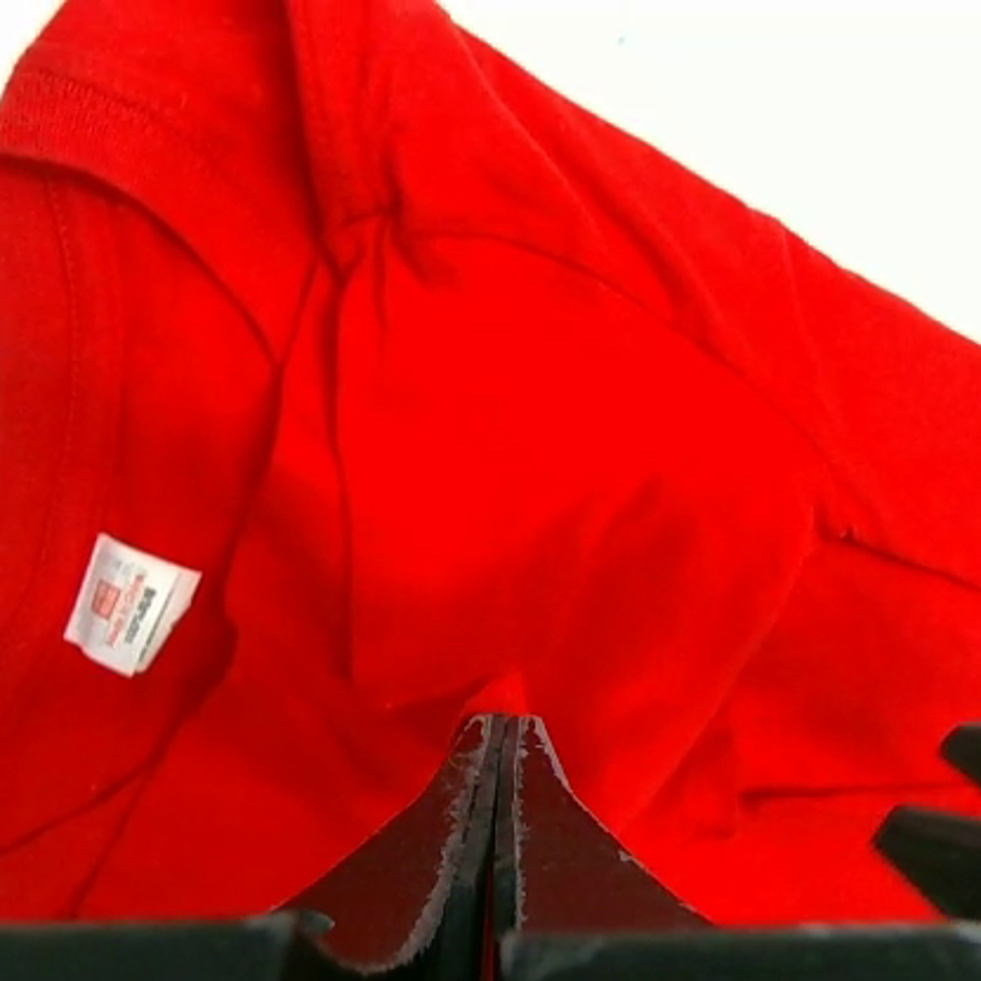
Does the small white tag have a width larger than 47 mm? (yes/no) No
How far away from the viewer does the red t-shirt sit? About 264 mm
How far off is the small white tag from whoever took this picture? About 204 mm
